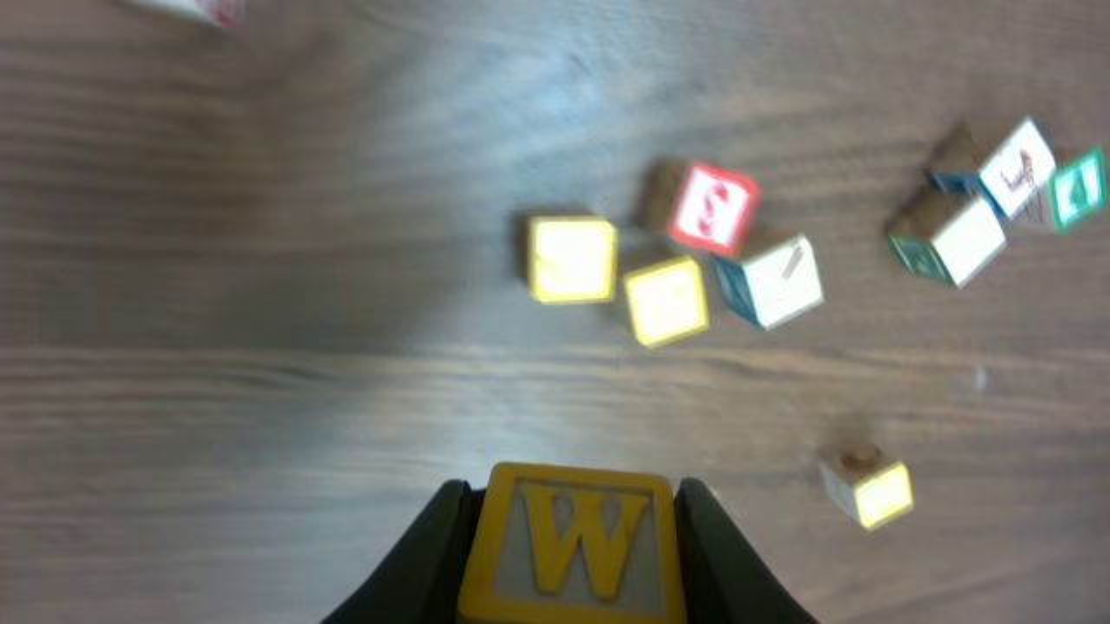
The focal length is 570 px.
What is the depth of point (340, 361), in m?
0.23
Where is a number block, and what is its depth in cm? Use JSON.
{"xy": [864, 479], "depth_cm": 28.8}
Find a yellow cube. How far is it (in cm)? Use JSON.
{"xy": [665, 286], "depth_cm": 22.3}
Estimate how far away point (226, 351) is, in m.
0.22
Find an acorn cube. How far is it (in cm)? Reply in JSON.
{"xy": [946, 234], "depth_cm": 24.7}
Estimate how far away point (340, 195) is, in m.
0.21
